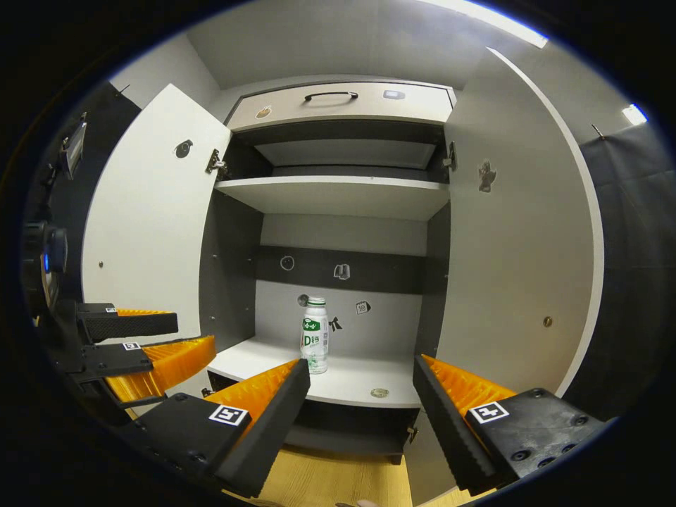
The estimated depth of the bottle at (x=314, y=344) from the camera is 440 mm.
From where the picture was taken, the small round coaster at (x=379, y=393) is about 360 mm away.
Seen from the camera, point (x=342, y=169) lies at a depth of 631 mm.
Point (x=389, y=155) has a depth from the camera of 524 mm.
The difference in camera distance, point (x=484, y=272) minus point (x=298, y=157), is -384 mm.
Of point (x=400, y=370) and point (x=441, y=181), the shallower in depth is point (x=441, y=181).
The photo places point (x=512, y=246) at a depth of 155 mm.
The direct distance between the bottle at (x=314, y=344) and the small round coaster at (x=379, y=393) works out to 180 mm.
